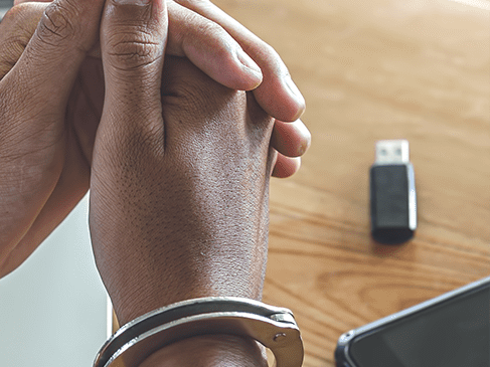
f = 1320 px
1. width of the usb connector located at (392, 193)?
~19 millimetres
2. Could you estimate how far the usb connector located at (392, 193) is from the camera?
~554 millimetres
